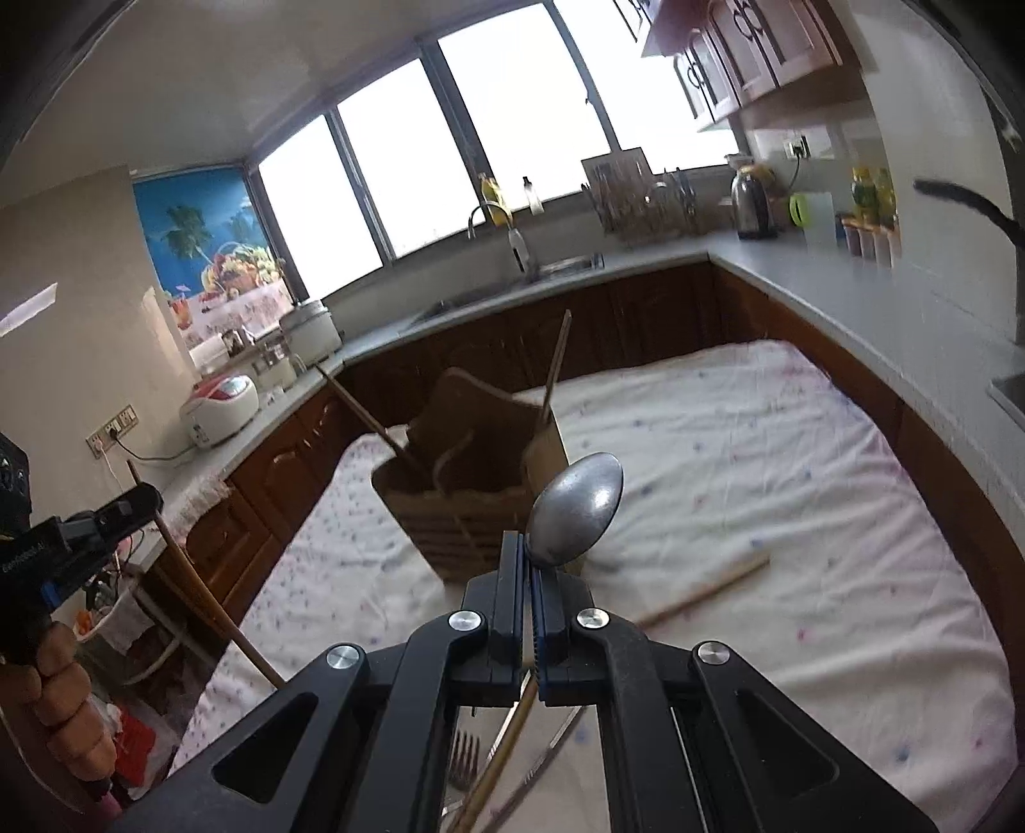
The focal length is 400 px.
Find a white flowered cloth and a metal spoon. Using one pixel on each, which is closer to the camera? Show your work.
White flowered cloth: at (742, 452), depth ≈ 37.2 cm
Metal spoon: at (574, 510), depth ≈ 10.1 cm
Compare the depths: 10.1 < 37.2
Closer: metal spoon
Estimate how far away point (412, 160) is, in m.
1.629
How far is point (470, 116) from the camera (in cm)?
146.2
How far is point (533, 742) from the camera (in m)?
0.212
